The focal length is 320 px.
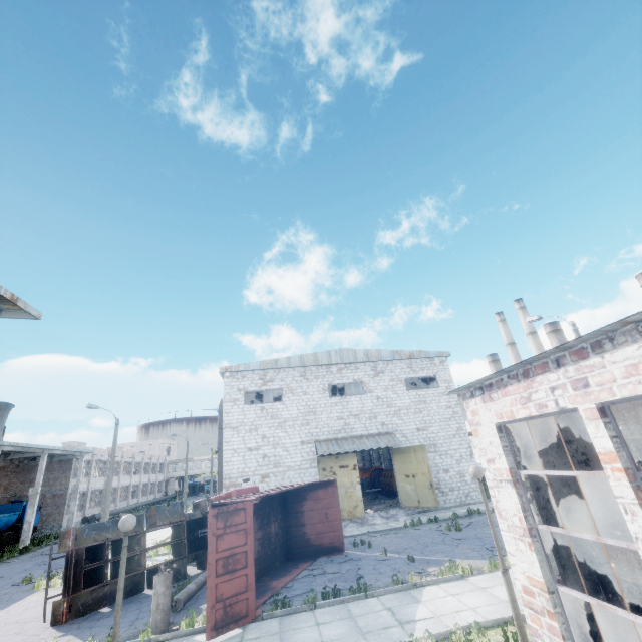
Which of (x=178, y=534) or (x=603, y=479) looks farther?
(x=178, y=534)

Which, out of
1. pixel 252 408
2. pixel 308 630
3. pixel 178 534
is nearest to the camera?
pixel 308 630

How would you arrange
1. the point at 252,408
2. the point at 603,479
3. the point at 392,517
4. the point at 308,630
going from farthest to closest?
the point at 252,408 > the point at 392,517 > the point at 308,630 > the point at 603,479

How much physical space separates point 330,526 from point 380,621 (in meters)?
7.11

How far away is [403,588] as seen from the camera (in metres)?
10.2

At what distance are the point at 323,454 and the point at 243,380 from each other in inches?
317

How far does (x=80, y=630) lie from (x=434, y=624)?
35.9 feet

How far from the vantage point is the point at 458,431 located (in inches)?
993

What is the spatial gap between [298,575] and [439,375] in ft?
61.8

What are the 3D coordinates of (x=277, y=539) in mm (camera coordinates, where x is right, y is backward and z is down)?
(-1925, -14164, 9627)

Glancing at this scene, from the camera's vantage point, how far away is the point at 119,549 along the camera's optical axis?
13055 mm

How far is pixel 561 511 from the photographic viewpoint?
5719 mm

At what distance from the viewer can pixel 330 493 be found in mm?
15812

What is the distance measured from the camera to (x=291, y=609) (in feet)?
31.3

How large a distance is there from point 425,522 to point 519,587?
52.5 feet

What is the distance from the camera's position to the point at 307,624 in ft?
28.8

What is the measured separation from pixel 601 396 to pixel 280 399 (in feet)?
114

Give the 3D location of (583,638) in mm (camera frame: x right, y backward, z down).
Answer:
(4073, -4984, 4930)

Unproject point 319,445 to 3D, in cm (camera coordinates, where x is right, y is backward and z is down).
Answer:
(-11, -2269, 883)

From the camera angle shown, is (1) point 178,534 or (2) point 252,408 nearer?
(1) point 178,534

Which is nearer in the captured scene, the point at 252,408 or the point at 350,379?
the point at 252,408

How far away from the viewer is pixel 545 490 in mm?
5832

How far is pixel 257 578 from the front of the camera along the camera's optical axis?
12.3 m
